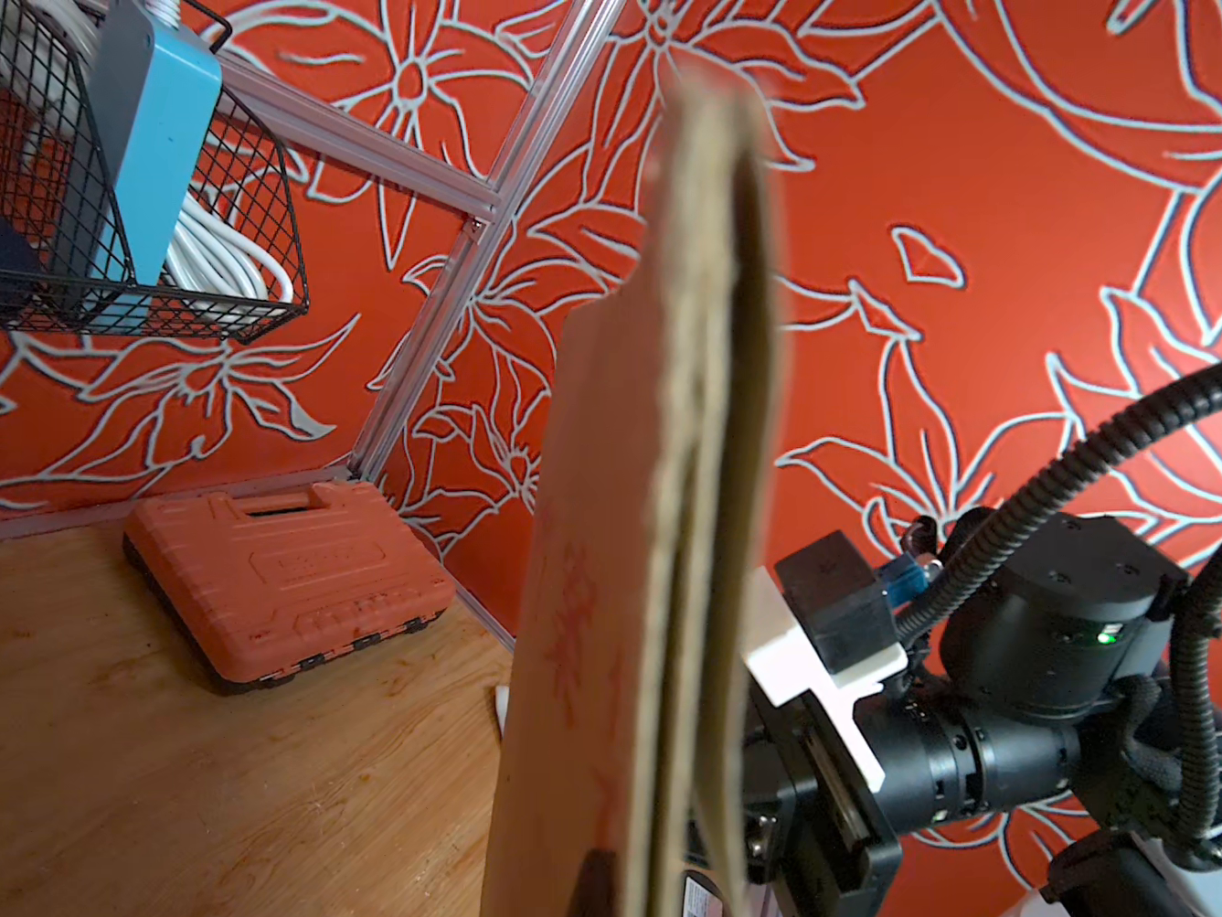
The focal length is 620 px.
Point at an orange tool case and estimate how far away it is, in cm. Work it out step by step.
Pixel: (289, 581)
Endpoints: (161, 597), (442, 569)
Apparent span = √((442 − 161)² + (597 − 569)²) = 282 px
True span ≈ 27.3 cm
Depth = focal length × true span / apparent span = 620 × 27.3 / 282 = 60.0 cm
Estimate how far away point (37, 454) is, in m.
0.528
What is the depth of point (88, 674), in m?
0.477
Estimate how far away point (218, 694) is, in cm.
52.8
